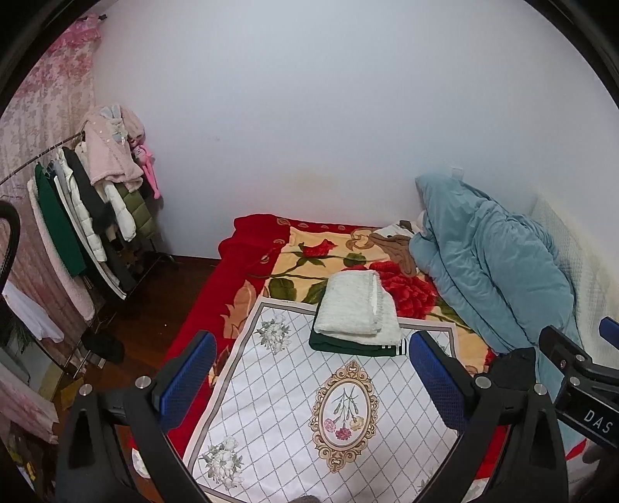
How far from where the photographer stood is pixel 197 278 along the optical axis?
1.712 metres

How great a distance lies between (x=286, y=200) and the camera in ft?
4.542

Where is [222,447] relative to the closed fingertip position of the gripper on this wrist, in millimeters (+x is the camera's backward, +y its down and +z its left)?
(-343, 480, 235)

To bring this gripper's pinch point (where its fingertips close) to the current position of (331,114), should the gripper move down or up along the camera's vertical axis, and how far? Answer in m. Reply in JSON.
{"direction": "up", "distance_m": 0.762}

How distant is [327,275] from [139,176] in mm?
1296

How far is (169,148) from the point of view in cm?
125.0

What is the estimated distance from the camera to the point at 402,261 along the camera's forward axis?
1110 millimetres

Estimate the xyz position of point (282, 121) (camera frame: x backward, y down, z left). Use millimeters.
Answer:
(-1090, -722, 132)

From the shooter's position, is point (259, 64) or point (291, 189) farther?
point (291, 189)

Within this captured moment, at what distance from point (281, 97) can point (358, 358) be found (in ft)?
4.020

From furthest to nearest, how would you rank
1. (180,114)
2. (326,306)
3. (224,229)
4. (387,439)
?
1. (224,229)
2. (180,114)
3. (326,306)
4. (387,439)

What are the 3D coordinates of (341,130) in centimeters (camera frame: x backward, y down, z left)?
(-107.5, -65.5, -17.4)

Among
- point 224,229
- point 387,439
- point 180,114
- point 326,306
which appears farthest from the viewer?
point 224,229

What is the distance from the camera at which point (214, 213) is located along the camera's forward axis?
5.025 feet

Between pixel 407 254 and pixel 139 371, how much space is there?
5.527 ft

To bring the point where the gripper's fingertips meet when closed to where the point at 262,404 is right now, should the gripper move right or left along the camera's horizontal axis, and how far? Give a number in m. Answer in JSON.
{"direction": "left", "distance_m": 0.134}

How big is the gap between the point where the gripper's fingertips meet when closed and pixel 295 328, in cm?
74.4

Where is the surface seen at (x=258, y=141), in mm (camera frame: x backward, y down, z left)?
(-1176, -654, 269)

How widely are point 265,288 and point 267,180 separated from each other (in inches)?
26.26

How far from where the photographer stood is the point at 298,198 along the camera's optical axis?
4.487 feet

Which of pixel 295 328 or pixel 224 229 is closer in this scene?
pixel 295 328

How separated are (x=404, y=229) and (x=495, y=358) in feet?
2.745

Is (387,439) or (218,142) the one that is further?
(218,142)

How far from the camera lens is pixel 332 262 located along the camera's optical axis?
114.4 centimetres

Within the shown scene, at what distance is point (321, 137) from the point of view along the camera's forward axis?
1117mm

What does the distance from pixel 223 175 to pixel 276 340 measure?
3.435 feet

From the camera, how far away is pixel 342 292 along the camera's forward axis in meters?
0.811
